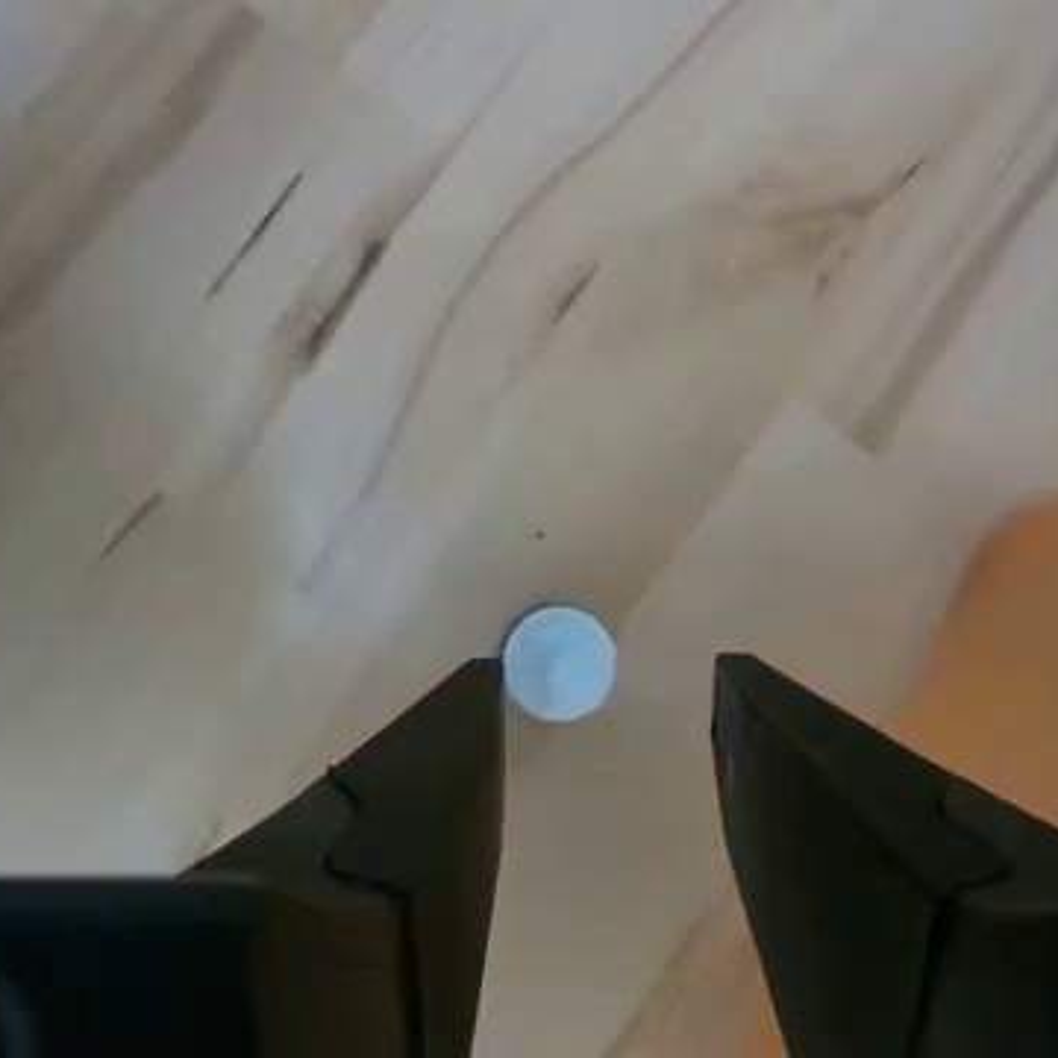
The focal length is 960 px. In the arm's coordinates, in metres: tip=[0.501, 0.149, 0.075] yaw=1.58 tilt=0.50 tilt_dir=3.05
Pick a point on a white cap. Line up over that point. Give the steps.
White cap: pixel (559, 645)
Where the gripper would land: (569, 696)
Gap right in the image ≈ -0.002 m
Gap up in the image ≈ 0.009 m
Image right, in the arm's axes = (cos(yaw), sin(yaw)) = (cos(1.58), sin(1.58)) = (-0.009, 1.000)
Image up, in the arm's axes = (-sin(yaw), cos(yaw)) = (-1.000, -0.009)
Move = gap right × image right + gap up × image up = -0.002 × (-0.009, 1.000) + 0.009 × (-1.000, -0.009) = (-0.009, -0.002) m
Target = tip + move = (0.501, 0.149) + (-0.009, -0.002) = (0.492, 0.147) m
Distance to move = √((-0.009)² + (-0.002)²) = 0.009 m
Already lined up (within 0.02 m)? 0.009 < 0.02, so yes
